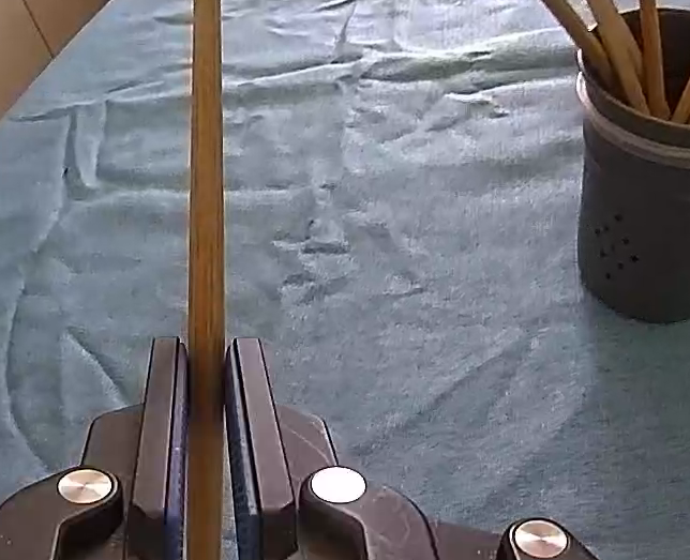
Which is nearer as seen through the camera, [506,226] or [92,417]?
[92,417]

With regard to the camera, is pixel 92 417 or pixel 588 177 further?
pixel 92 417

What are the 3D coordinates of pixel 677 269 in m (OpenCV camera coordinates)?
(0.130, 0.000, 0.233)

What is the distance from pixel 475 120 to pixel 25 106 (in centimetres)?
37.0

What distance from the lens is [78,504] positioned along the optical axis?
0.234 ft

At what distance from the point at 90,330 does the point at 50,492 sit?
0.257 meters

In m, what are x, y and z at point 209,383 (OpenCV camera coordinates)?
(-0.023, 0.018, 0.111)

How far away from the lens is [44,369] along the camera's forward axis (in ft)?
0.982

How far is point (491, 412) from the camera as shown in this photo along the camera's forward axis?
24.9cm

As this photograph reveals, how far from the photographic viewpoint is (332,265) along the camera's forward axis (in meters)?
0.316

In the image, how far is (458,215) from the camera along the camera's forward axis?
32.1cm

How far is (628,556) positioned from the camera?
19.9 centimetres

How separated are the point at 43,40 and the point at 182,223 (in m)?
1.271

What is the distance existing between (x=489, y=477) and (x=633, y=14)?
18.3 cm

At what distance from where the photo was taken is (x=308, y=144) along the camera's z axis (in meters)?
0.381

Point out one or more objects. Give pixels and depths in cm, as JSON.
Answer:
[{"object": "blue towel", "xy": [421, 132], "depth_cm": 36.9}, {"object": "dark grey utensil holder", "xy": [673, 207], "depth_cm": 21.1}]

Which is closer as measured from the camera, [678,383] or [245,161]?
[678,383]

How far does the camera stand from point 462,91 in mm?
388
